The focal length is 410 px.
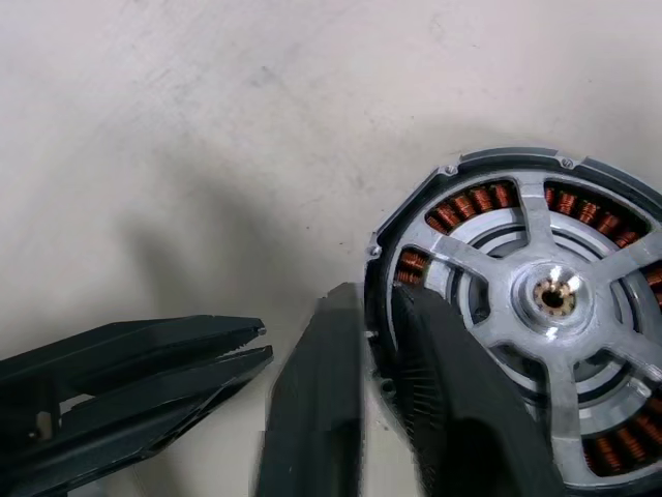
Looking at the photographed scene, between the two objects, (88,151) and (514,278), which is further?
(88,151)

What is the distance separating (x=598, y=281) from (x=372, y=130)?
9.5cm

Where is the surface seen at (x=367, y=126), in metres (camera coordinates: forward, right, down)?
(0.159, 0.016, -0.048)

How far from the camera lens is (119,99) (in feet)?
0.61

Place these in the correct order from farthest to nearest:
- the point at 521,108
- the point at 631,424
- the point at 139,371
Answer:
the point at 521,108, the point at 139,371, the point at 631,424

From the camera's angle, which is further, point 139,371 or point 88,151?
point 88,151

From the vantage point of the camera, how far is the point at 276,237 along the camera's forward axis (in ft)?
0.51

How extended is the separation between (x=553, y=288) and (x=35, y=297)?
0.19m

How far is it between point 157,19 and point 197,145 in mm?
75

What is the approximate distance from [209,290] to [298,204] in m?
0.05

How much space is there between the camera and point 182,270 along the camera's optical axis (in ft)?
0.52

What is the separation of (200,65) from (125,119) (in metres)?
0.04

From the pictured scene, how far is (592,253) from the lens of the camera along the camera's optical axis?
10.0 centimetres

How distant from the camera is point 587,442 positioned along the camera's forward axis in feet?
0.30

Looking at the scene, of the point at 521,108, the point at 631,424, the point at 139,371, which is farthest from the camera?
the point at 521,108

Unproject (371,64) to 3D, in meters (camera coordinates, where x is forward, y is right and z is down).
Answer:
(0.165, 0.018, -0.075)

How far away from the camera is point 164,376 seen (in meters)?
0.11

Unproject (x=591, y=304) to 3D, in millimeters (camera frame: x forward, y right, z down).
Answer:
(93, 60, 12)

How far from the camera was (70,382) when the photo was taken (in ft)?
0.35

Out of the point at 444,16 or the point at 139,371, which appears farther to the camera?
the point at 444,16

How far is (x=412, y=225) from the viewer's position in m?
0.10

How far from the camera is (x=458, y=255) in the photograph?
10.0 centimetres

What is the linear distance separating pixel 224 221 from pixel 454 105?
9.9 cm
